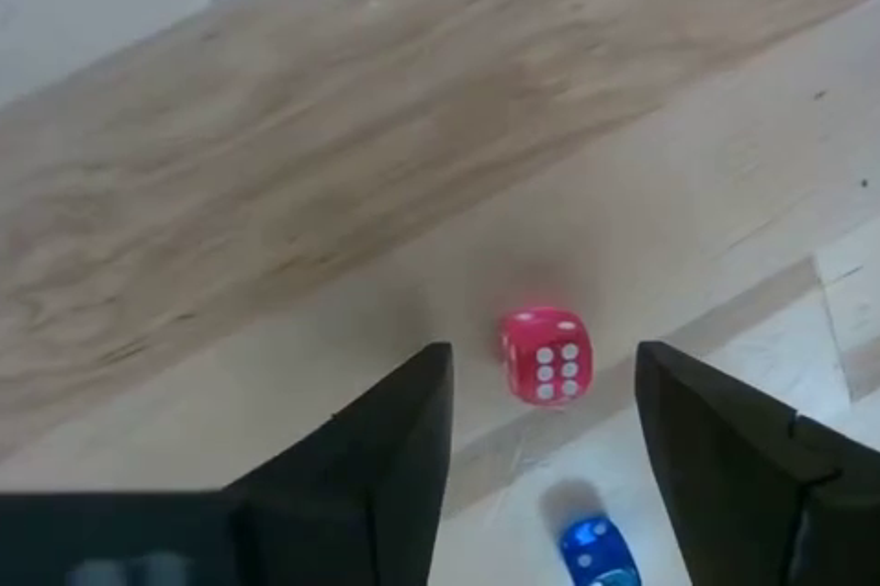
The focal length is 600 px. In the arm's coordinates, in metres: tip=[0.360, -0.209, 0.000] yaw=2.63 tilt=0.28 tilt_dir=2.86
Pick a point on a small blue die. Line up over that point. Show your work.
Small blue die: pixel (590, 550)
Where the gripper would land: (553, 365)
Gap right in the picture ≈ 0.011 m
Gap up in the picture ≈ -0.046 m
Picture right, in the arm's axes = (cos(yaw), sin(yaw)) = (cos(2.63), sin(2.63)) = (-0.872, 0.490)
Picture up, in the arm's axes = (-sin(yaw), cos(yaw)) = (-0.490, -0.872)
Move = gap right × picture right + gap up × picture up = 0.011 × (-0.872, 0.490) + (-0.046) × (-0.490, -0.872) = (0.013, 0.046) m
Target = tip + move = (0.360, -0.209) + (0.013, 0.046) = (0.373, -0.163) m
Distance to move = √(0.013² + 0.046²) = 0.048 m
Lined up before moving (within 0.02 m)? 0.048 ≥ 0.02, so no
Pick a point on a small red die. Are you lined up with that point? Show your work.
Small red die: pixel (546, 357)
Where the gripper would land: (553, 365)
Gap right in the picture ≈ -0.002 m
Gap up in the picture ≈ 0.004 m
Picture right, in the arm's axes = (cos(yaw), sin(yaw)) = (cos(2.63), sin(2.63)) = (-0.872, 0.490)
Picture up, in the arm's axes = (-sin(yaw), cos(yaw)) = (-0.490, -0.872)
Move = gap right × picture right + gap up × picture up = -0.002 × (-0.872, 0.490) + 0.004 × (-0.490, -0.872) = (0.000, -0.004) m
Target = tip + move = (0.360, -0.209) + (0.000, -0.004) = (0.360, -0.213) m
Distance to move = √(0.000² + (-0.004)²) = 0.004 m
Lined up (within 0.02 m)? 0.004 < 0.02, so yes
